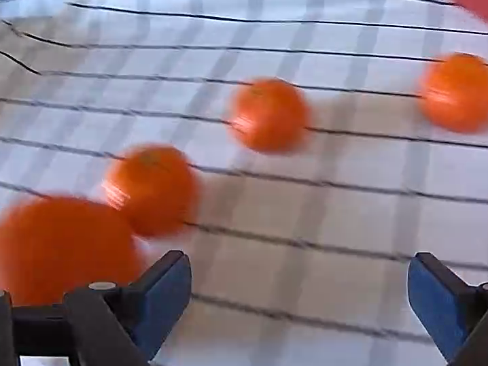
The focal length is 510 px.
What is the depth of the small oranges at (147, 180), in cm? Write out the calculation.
Physical size: about 4.8 cm
Edge pixels: (122, 154), (189, 224)
Size in the image = sqrt((189 - 122)^2 + (224 - 154)^2) = 97 px
Depth = focal length * physical size / size in the image = 510 * 4.8 / 97 = 25.2 cm
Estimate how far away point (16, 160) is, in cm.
31.7
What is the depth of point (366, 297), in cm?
21.7
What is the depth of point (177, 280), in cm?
11.7
